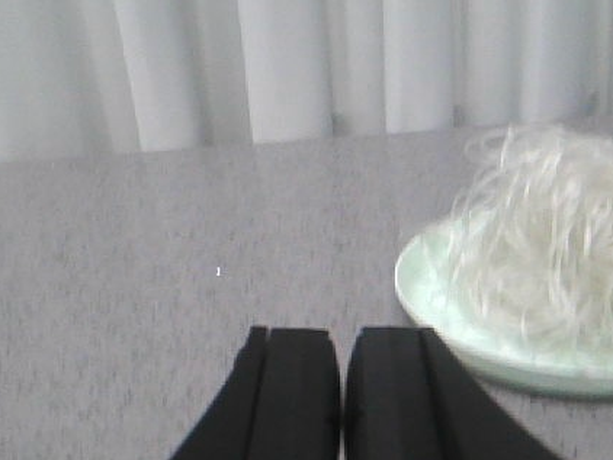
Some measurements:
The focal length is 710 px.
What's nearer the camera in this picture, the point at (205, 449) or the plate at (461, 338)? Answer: point at (205, 449)
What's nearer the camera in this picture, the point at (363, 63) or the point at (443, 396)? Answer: point at (443, 396)
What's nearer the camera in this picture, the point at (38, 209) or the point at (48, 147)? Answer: point at (38, 209)
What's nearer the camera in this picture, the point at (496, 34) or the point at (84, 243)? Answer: point at (84, 243)
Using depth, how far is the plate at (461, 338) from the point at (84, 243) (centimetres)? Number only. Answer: 30.2
